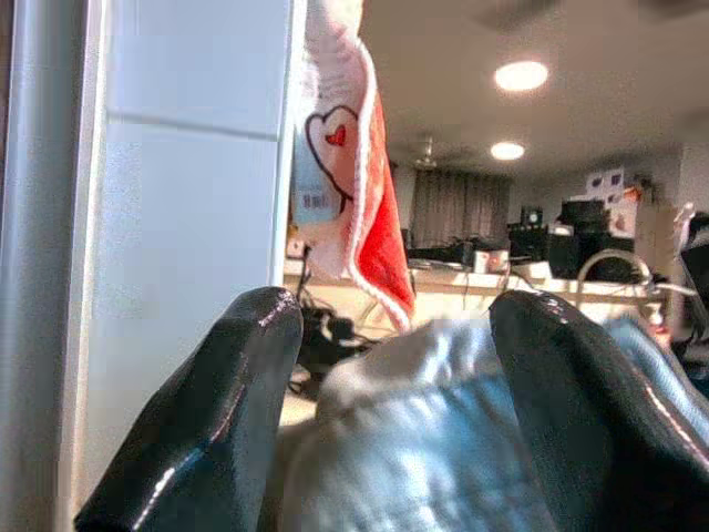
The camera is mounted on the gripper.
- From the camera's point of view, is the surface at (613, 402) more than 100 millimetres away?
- No.
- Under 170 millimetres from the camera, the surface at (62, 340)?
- No.
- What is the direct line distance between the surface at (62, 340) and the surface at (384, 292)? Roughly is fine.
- 291 millimetres.
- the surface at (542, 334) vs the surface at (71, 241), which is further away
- The surface at (71, 241).
